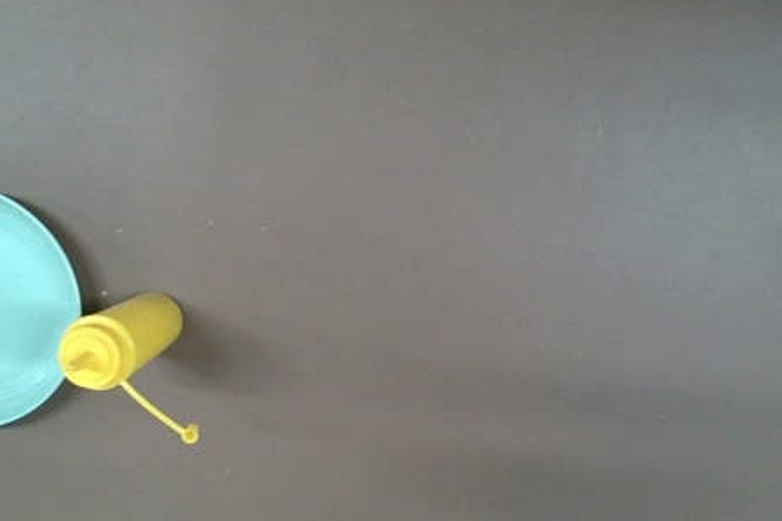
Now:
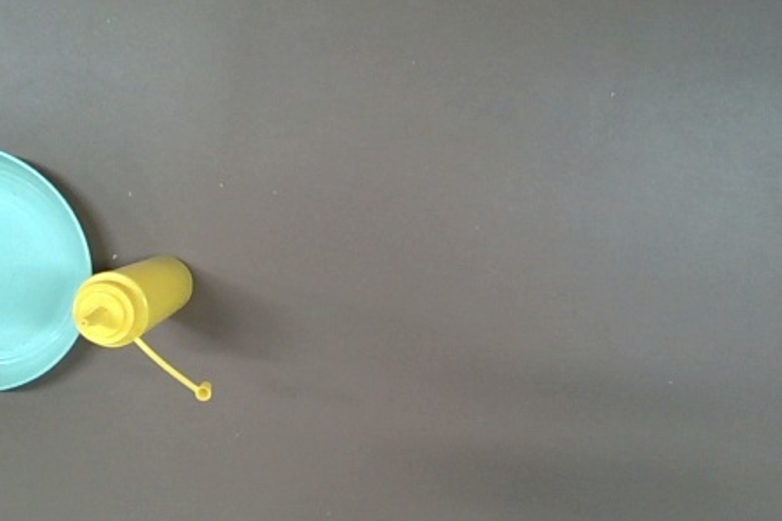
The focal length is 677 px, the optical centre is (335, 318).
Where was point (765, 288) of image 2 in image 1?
[755, 322]
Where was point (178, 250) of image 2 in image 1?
[168, 286]
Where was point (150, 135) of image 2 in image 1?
[139, 172]
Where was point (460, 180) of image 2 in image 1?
[449, 216]
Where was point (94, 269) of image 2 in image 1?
[83, 306]
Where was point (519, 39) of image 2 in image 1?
[506, 77]
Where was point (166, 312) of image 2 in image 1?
[154, 351]
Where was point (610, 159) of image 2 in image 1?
[598, 195]
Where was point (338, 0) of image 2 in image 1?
[326, 40]
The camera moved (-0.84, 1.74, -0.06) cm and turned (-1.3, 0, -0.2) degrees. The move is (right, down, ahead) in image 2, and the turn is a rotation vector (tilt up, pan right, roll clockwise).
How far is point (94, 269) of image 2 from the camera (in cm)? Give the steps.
In image 1: (83, 306)
Lens distortion: small
Corrected for the turn = (83, 306) rotated by (1.3, 0, 0.2) degrees = (83, 290)
Parallax in y = 290 − 269 = 21 px
Pixels from centre = 290 − 318 = -28 px
Depth = (focal length × move down − pixels from centre × move ahead) / parallax = (677 × 1.74 − (-28) × (-0.06)) / 21 = (1177.98 − 1.68) / 21 = 1176.3 / 21 = 56.0 cm
